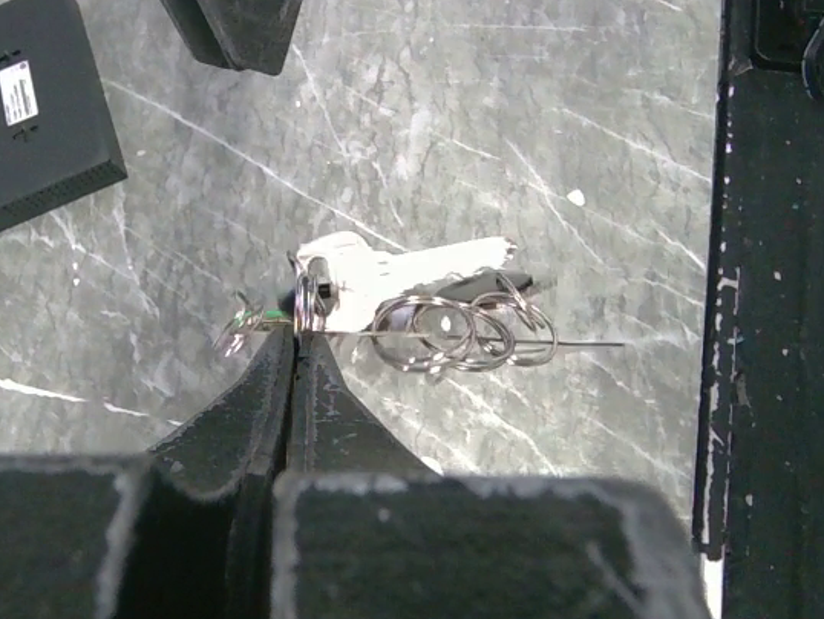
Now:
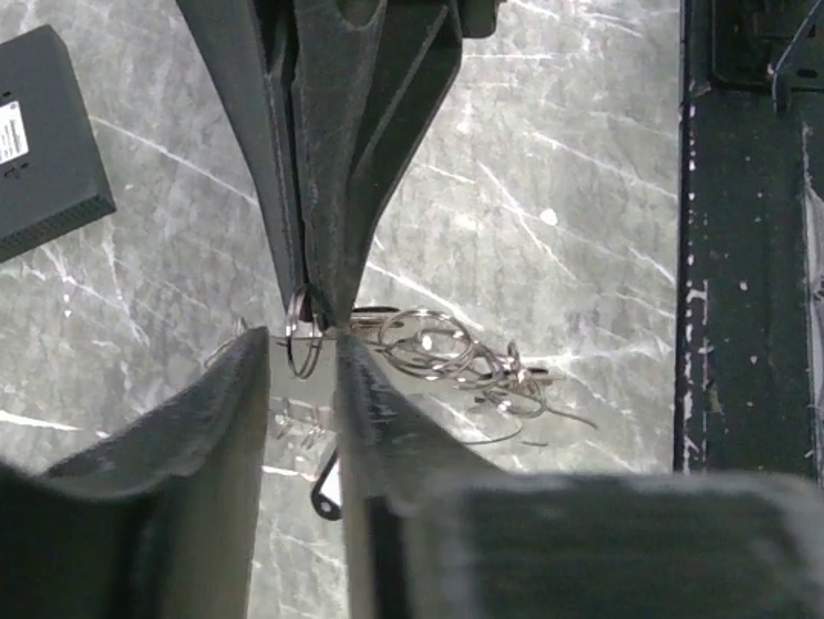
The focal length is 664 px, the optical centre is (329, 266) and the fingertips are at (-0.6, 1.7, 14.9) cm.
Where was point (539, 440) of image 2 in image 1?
[558, 427]
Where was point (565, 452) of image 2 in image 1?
[586, 441]
